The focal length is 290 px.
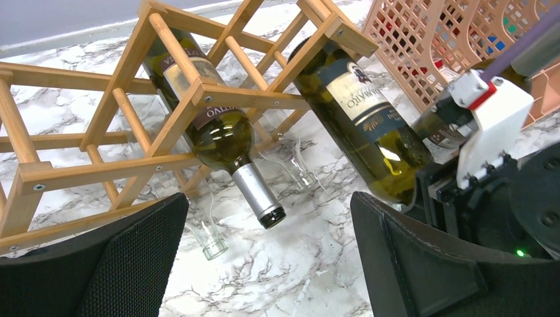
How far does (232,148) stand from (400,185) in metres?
0.177

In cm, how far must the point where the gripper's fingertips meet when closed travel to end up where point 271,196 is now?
14.8

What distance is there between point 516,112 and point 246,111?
26.1cm

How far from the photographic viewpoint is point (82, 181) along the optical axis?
0.249 metres

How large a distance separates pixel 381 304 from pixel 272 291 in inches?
13.32

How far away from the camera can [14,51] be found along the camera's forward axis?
1.756 ft

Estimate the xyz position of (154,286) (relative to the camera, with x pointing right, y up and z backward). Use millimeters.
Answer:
(-49, -48, -110)

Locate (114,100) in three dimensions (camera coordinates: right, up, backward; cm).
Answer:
(-20.3, 7.4, -34.2)

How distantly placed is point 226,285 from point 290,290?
9.5 centimetres

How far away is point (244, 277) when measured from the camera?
1.377 ft

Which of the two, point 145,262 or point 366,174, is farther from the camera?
point 366,174

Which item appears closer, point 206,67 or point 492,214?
point 492,214

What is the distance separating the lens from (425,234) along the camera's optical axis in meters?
0.089

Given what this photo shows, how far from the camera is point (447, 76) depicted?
0.493 m

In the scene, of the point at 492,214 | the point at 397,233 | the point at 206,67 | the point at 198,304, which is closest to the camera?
the point at 397,233

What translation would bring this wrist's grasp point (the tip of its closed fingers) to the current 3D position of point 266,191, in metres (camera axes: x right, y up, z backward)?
(-0.010, -0.012, -0.149)

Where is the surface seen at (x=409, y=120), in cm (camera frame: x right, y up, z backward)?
(23.2, 7.6, -52.4)

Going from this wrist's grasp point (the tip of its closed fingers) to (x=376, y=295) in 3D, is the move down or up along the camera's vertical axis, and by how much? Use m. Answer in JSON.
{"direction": "down", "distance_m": 0.035}

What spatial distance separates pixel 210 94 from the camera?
0.836ft

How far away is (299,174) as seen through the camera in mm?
470

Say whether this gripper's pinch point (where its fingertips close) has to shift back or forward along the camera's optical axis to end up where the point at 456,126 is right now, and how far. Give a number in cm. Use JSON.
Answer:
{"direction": "forward", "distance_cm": 5.4}

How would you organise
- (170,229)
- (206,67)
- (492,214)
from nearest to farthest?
(170,229)
(492,214)
(206,67)

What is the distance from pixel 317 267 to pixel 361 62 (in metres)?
0.394

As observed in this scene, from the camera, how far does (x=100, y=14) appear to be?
0.544m

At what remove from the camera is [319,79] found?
322mm

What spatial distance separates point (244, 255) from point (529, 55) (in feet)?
1.366
